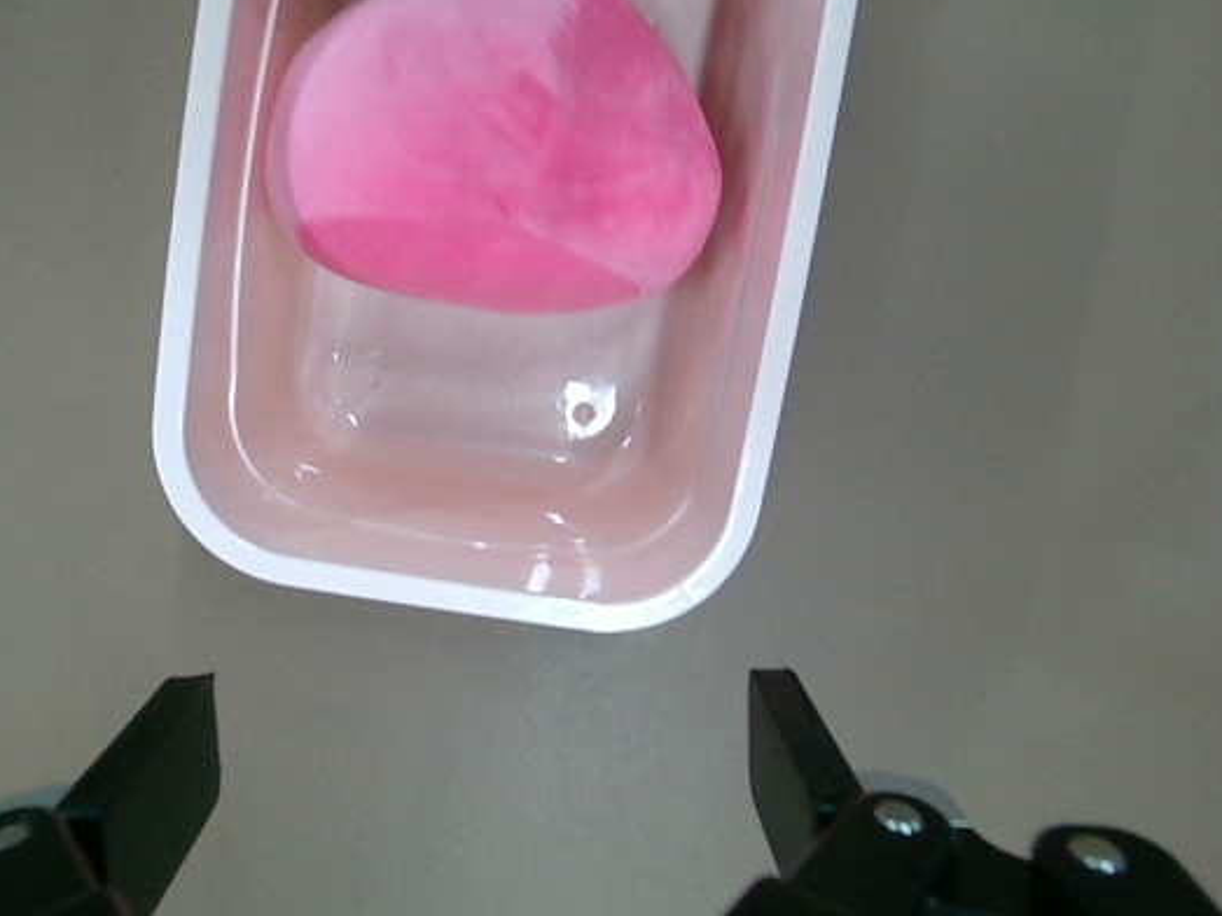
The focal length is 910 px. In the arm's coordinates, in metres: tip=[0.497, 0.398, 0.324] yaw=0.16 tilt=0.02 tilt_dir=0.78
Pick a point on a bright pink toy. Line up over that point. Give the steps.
Bright pink toy: pixel (487, 139)
Going straight down, the gripper lands at: (507, 411)
Gap right in the picture ≈ -0.005 m
Gap up in the picture ≈ 0.122 m
Picture right, in the arm's axes = (cos(yaw), sin(yaw)) = (cos(0.16), sin(0.16)) = (0.987, 0.159)
Picture up, in the arm's axes = (-sin(yaw), cos(yaw)) = (-0.159, 0.987)
Move = gap right × picture right + gap up × picture up = -0.005 × (0.987, 0.159) + 0.122 × (-0.159, 0.987) = (-0.024, 0.120) m
New position = tip + move = (0.497, 0.398) + (-0.024, 0.120) = (0.473, 0.518) m
Length of the move = √((-0.024)² + 0.120²) = 0.122 m
Lined up to begin with (within 0.02 m)? 0.122 ≥ 0.02, so no
